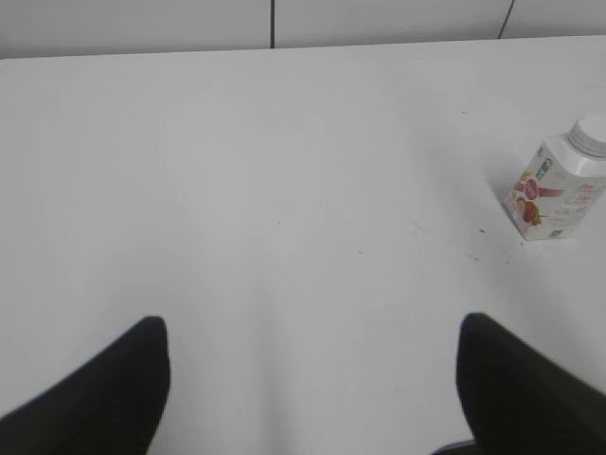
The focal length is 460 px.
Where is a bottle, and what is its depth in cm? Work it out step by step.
Location: (554, 193)
Opposite edges: (535, 154), (595, 201)
Size in pixels = √((595 − 535)² + (201 − 154)²) = 76 px
True size ≈ 6.1 cm
Depth = focal length × true size / size in pixels = 460 × 6.1 / 76 = 36.9 cm
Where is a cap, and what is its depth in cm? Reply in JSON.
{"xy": [588, 136], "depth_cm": 35.8}
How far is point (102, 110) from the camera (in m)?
0.555
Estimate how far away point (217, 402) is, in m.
0.326
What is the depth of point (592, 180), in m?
0.369
